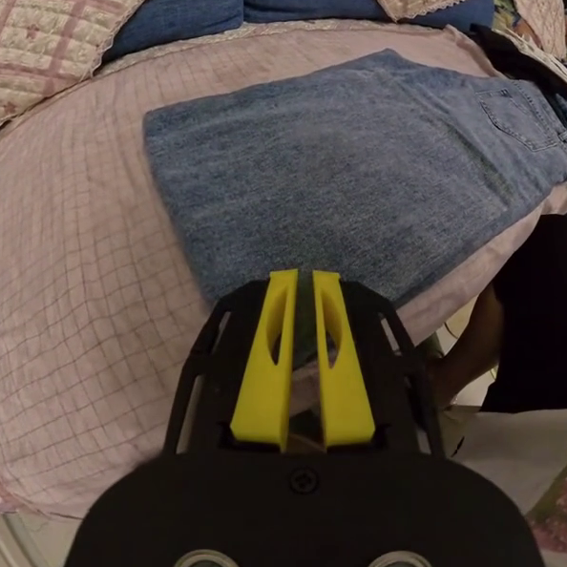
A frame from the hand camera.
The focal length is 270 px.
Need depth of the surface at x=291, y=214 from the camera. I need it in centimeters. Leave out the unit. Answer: 28.5
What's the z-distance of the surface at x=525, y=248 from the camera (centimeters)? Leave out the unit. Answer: 42.4
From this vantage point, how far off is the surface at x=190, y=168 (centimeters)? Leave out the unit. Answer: 30.9
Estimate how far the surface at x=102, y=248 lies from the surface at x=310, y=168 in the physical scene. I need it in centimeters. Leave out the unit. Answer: 27.3
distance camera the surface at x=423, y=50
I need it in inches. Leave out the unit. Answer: 21.9
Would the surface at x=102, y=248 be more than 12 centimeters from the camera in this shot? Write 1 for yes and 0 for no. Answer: 1
